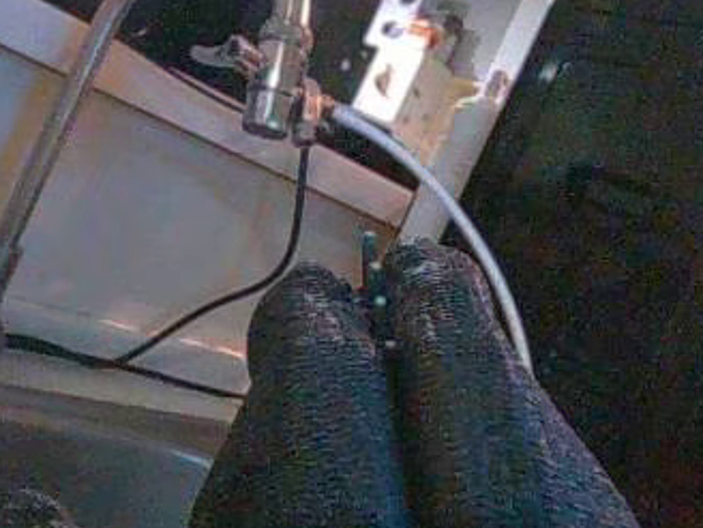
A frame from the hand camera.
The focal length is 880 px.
Can you tell me whether point (x=243, y=464) or the tap at (x=281, y=63) is closer to the camera?
Point (x=243, y=464).
If I'm looking through this camera, how far away is point (x=644, y=359)? (in mm) Roughly is fine. Spell it out.
Five hundred seventy-seven millimetres.
How much more depth does point (x=114, y=430) have than point (x=281, y=305)? (in mm) Roughly is fine. Spell it out.
Four hundred eighty-eight millimetres.
Report the depth value at point (x=39, y=466). (in mm) Roughly is fine. Spell it out.
Five hundred thirty-nine millimetres.
Estimate how far from the lens point (x=391, y=434) is. (in mm) Roughly is fine. Spell it out.
Sixty-seven millimetres.
What depth would a depth sensor at the camera report for point (x=159, y=297)? (in mm) Roughly is fine. Spell it out.
Six hundred seventy-six millimetres.
Q: distance between point (x=39, y=466) and the tap at (x=281, y=63)? (in mm) Roughly is fine. Spell it out.
Three hundred eight millimetres.
